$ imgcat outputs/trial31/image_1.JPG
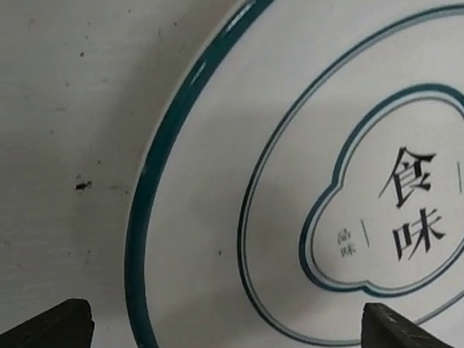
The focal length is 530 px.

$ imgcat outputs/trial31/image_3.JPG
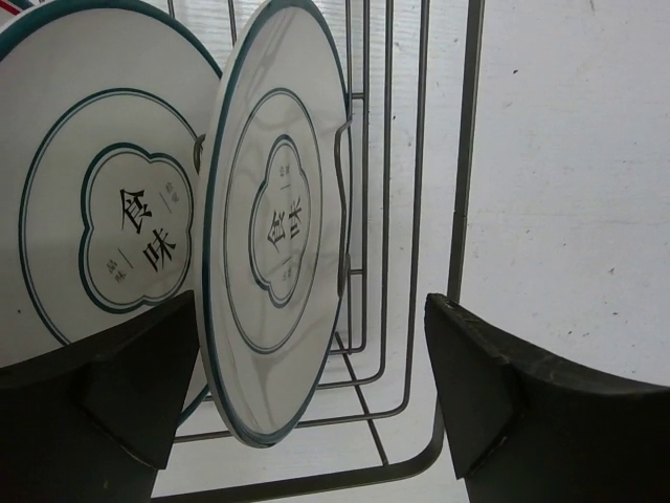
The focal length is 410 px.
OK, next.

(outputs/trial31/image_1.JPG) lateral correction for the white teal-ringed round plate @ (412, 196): right by 2.4 in
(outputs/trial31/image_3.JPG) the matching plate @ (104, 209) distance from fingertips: 3.5 in
